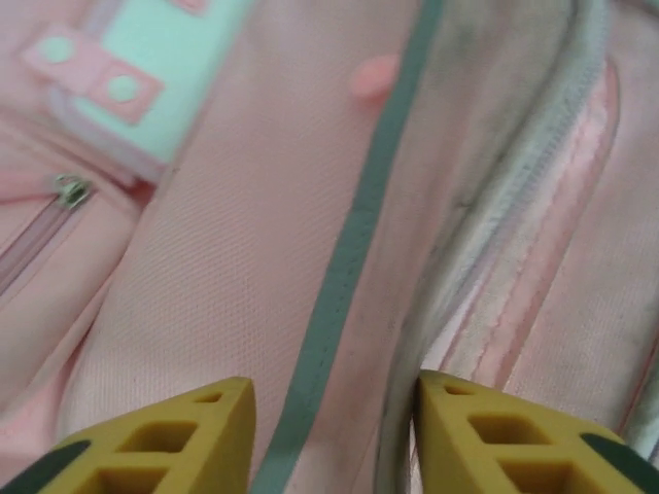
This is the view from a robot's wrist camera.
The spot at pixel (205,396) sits 0.080 metres from the camera.
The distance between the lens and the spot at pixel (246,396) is 0.086 metres.
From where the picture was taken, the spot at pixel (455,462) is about 0.062 metres away.
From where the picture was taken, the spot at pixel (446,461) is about 0.068 metres away.
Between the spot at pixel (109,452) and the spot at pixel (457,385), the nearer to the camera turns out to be the spot at pixel (109,452).
